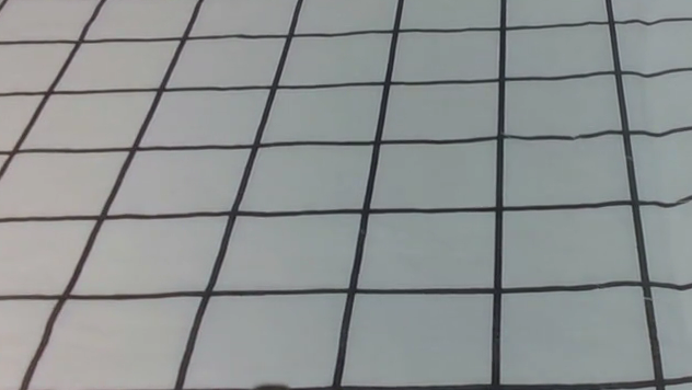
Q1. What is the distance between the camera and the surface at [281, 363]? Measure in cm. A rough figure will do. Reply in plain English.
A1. The surface at [281, 363] sits 29 cm from the camera.

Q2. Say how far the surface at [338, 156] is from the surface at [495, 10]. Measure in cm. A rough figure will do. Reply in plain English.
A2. The real-world distance between the surface at [338, 156] and the surface at [495, 10] is approximately 11 cm.

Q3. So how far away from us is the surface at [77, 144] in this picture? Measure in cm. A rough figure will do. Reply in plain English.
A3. From the lens, the surface at [77, 144] is about 38 cm away.

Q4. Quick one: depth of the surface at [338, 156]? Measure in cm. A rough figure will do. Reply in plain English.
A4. Seen from the camera, the surface at [338, 156] lies at a depth of 36 cm.

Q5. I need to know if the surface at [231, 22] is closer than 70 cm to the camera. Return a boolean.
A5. true

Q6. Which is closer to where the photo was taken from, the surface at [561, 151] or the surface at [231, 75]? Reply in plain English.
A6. Of the surface at [561, 151] and the surface at [231, 75], the one in front from the camera's view is the surface at [561, 151].

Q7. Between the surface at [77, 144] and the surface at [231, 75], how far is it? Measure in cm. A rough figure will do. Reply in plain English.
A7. Going straight from the surface at [231, 75] to the surface at [77, 144] covers 6 cm.

